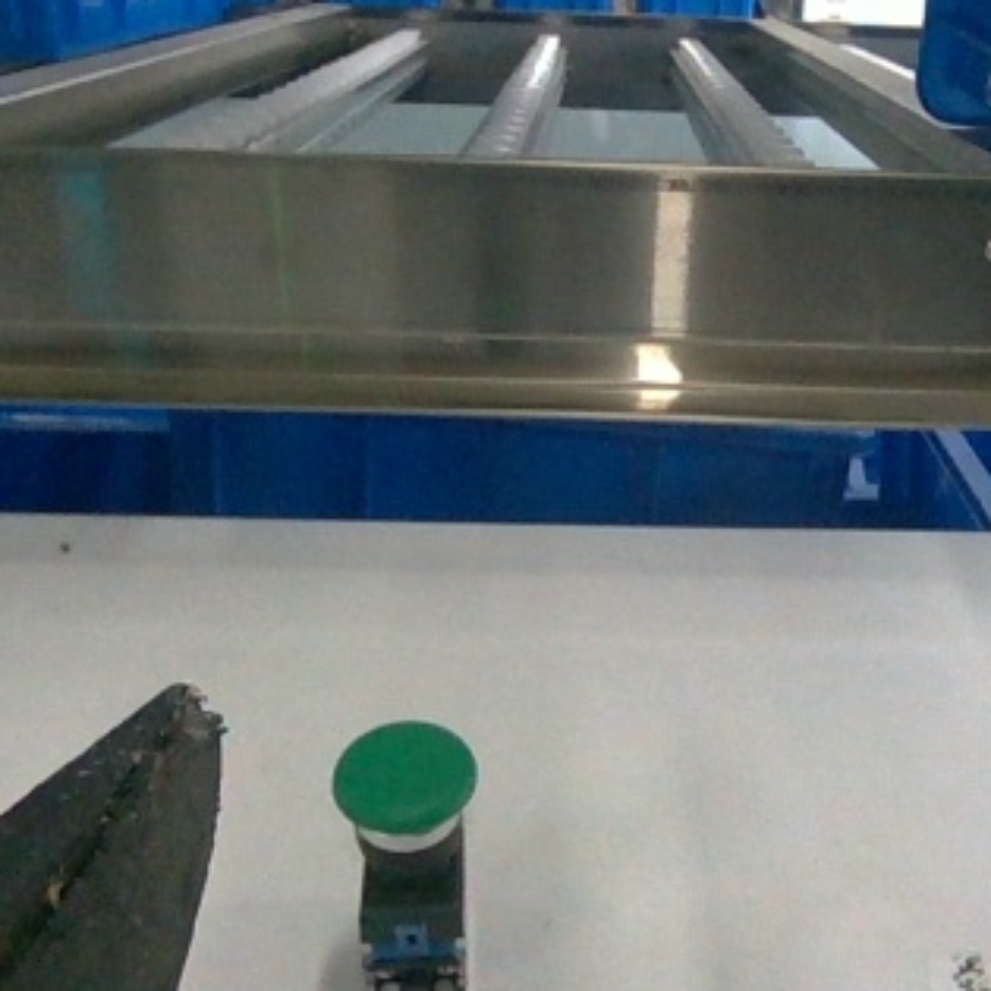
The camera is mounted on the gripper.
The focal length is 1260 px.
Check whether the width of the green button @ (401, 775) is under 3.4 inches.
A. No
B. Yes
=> B
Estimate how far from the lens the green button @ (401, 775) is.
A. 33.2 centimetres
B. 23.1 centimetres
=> A
